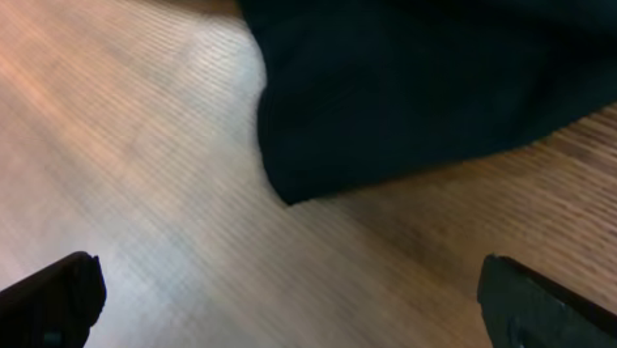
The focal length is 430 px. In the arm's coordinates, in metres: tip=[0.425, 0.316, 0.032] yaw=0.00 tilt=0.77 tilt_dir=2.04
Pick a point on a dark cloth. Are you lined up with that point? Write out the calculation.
Dark cloth: at (466, 9)
Spot straight below the gripper: (347, 260)
Offset right in the picture: about 0.042 m
Offset up in the picture: about 0.076 m
Picture right, in the arm's axes = (cos(yaw), sin(yaw)) = (cos(0.00), sin(0.00)) = (1.000, 0.000)
Picture up, in the arm's axes = (-sin(yaw), cos(yaw)) = (0.000, 1.000)
Move = offset right * picture right + offset up * picture up = 0.042 * (1.000, 0.000) + 0.076 * (0.000, 1.000) = (0.042, 0.076) m
Goal = tip + move = (0.425, 0.316) + (0.042, 0.076) = (0.467, 0.392) m
Distance to move = sqrt(0.042^2 + 0.076^2) = 0.087 m
Lined up (within 0.02 m)? 0.087 >= 0.02, so no
